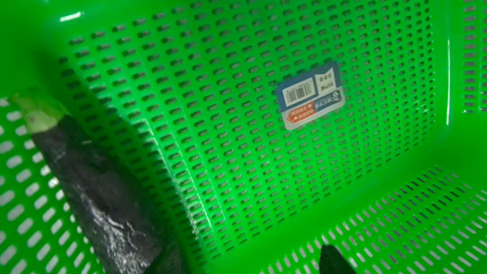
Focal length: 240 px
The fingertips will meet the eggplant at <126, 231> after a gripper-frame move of 75 mm left, 29 mm down and 36 mm forward.
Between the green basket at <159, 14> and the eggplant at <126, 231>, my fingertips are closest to the eggplant.
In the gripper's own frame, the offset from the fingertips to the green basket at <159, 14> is 58 mm left, 77 mm up and 96 mm forward.
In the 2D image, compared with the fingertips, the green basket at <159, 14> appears higher.
